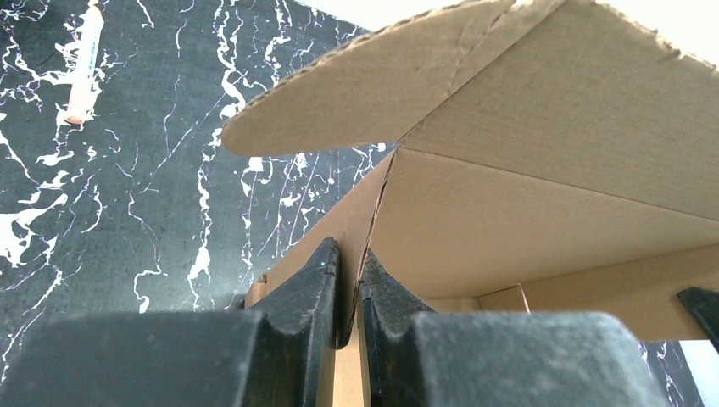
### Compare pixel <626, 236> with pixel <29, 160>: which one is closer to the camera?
pixel <626, 236>

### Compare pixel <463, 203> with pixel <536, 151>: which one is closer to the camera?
pixel <536, 151>

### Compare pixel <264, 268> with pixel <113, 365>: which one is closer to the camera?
pixel <113, 365>

